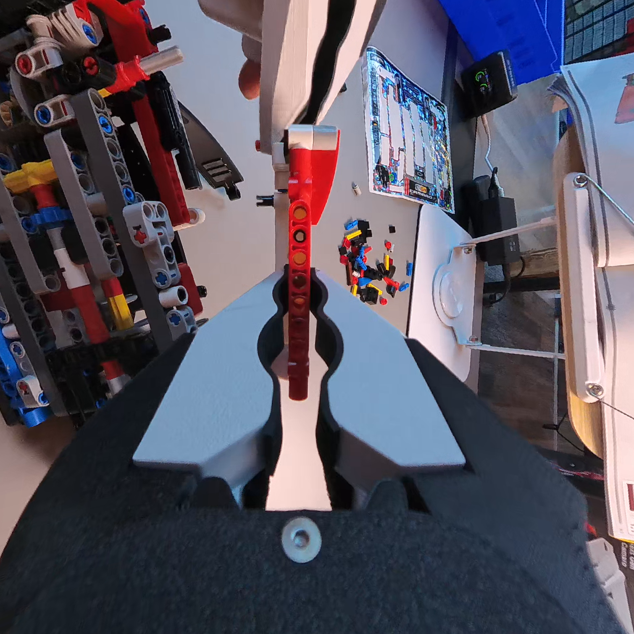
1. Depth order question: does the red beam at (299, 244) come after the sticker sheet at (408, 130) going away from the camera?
No.
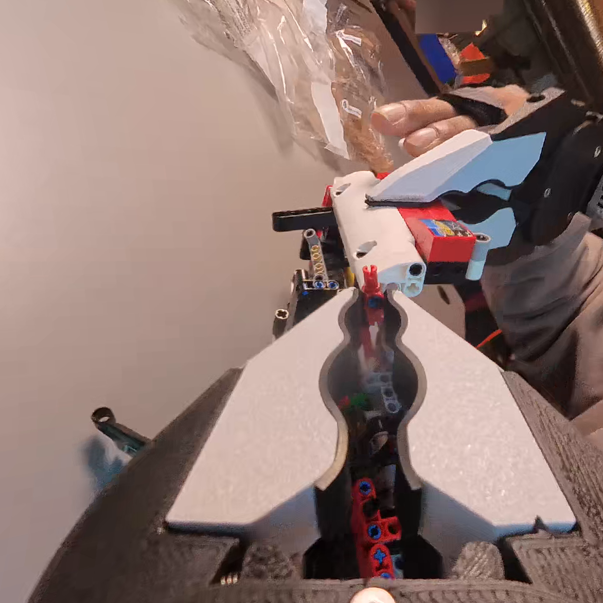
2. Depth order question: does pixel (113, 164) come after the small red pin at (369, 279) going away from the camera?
Yes.
